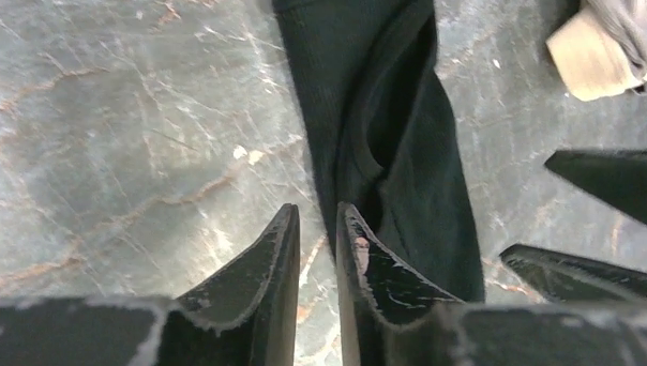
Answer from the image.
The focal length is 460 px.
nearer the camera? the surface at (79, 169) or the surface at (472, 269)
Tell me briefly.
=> Going with the surface at (79, 169).
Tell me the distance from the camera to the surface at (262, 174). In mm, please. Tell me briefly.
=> About 192 millimeters from the camera.
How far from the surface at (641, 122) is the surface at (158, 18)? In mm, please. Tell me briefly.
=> Approximately 390 millimeters.
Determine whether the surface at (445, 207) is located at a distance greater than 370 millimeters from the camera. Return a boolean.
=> False
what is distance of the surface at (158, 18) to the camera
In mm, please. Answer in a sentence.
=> The depth is 162 millimeters.
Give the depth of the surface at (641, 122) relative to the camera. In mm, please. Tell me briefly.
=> About 380 millimeters from the camera.
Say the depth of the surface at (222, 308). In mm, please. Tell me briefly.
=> Roughly 71 millimeters.
